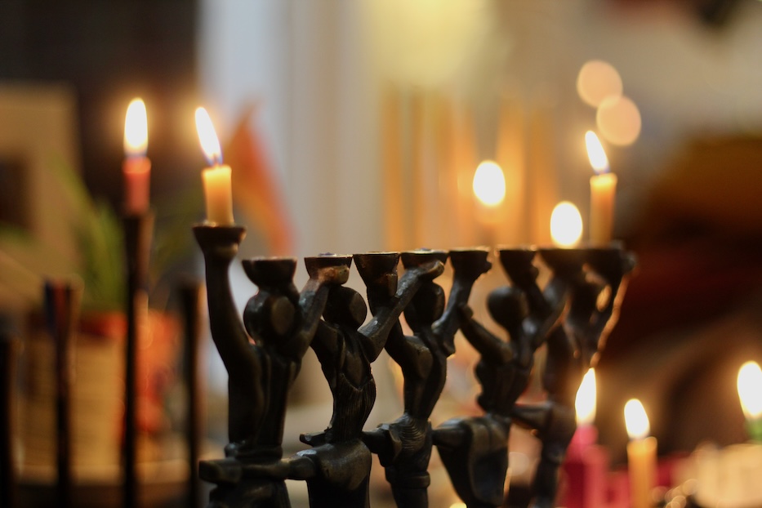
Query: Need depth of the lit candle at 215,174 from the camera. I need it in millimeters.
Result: 478 millimeters
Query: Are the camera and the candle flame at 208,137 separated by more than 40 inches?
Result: no
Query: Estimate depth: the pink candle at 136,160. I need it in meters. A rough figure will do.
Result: 0.69 meters
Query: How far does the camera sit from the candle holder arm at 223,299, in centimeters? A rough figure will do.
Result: 47 centimeters
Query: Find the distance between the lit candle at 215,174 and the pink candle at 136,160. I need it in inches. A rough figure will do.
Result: 9 inches
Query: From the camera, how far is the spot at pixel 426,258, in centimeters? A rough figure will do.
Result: 53 centimeters
